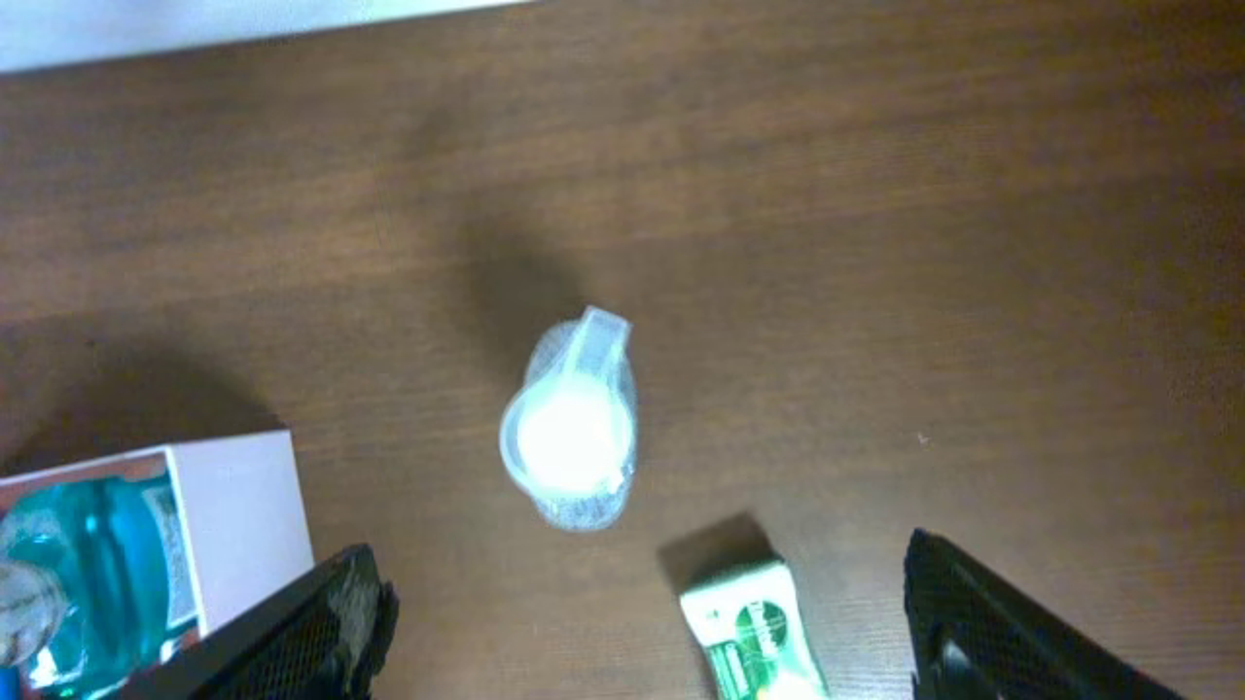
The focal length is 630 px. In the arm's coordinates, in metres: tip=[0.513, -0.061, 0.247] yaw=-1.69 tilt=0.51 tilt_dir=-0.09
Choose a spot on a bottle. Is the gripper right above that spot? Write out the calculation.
Bottle: pixel (98, 595)
Where the gripper would land: (628, 450)
Offset right in the picture ≈ -0.185 m
Offset up in the picture ≈ -0.042 m
Picture right, in the arm's axes = (cos(yaw), sin(yaw)) = (cos(-1.69), sin(-1.69)) = (-0.119, -0.993)
Picture up, in the arm's axes = (-sin(yaw), cos(yaw)) = (0.993, -0.119)
Move = offset right × picture right + offset up × picture up = -0.185 × (-0.119, -0.993) + (-0.042) × (0.993, -0.119) = (-0.020, 0.189) m
Target = tip + move = (0.513, -0.061) + (-0.020, 0.189) = (0.493, 0.128) m
Length of the move = √((-0.020)² + 0.189²) = 0.190 m
Lined up (within 0.02 m)? 0.190 ≥ 0.02, so no
